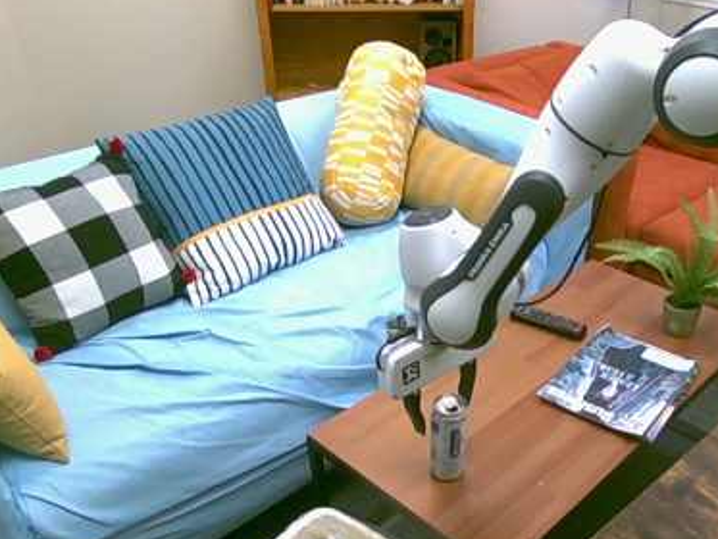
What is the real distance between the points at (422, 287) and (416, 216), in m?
0.09
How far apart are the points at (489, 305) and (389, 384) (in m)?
0.24
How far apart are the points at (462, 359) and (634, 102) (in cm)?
49.0
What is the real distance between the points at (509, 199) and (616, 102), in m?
0.15
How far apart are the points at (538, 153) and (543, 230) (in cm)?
8.3
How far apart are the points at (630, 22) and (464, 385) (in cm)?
59.8
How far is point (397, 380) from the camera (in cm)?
106.9
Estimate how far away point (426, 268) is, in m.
1.00
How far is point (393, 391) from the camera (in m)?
1.07
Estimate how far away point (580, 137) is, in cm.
80.2
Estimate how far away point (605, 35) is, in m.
0.77
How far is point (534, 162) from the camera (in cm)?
82.9
